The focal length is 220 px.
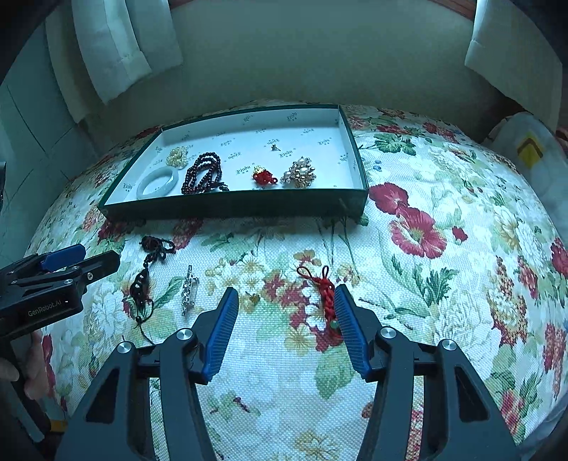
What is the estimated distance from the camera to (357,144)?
27.8 cm

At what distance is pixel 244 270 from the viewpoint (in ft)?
0.581

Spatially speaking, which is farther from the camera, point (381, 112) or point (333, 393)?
point (381, 112)

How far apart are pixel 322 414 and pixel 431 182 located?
270mm

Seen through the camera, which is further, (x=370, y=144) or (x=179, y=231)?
(x=370, y=144)

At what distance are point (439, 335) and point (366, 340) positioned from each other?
0.109 m

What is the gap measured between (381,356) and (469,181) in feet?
0.989

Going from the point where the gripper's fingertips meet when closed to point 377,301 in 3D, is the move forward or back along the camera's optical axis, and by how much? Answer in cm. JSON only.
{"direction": "forward", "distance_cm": 2.1}

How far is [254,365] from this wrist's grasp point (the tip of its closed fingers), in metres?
0.057

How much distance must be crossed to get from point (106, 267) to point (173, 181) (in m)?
0.160

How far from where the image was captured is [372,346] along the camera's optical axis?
6.8 cm

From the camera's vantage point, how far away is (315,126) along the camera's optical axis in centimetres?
31.5

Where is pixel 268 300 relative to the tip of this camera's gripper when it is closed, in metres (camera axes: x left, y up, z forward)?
(0.014, -0.012, 0.031)

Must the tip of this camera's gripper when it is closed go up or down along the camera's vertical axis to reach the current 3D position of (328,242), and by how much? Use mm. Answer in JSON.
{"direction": "up", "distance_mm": 32}

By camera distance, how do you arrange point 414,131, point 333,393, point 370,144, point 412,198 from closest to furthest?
point 333,393, point 412,198, point 370,144, point 414,131

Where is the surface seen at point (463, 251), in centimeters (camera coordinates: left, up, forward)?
(-17.5, -1.4, 16.2)

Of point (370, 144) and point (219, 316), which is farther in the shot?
point (370, 144)

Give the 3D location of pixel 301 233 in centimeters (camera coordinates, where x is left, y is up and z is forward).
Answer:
(-1.3, 0.3, 19.4)

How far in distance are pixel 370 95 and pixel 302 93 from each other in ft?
0.580

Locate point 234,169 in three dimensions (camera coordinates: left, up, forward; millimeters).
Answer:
(66, 86, 262)

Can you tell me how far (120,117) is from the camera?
49.0 cm

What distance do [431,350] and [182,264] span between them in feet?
0.651

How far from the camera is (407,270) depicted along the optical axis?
0.162 meters

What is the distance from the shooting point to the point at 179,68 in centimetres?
40.0

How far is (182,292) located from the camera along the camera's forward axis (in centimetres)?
17.0

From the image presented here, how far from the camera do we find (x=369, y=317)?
3.30 inches

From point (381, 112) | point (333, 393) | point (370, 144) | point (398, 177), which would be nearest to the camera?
point (333, 393)
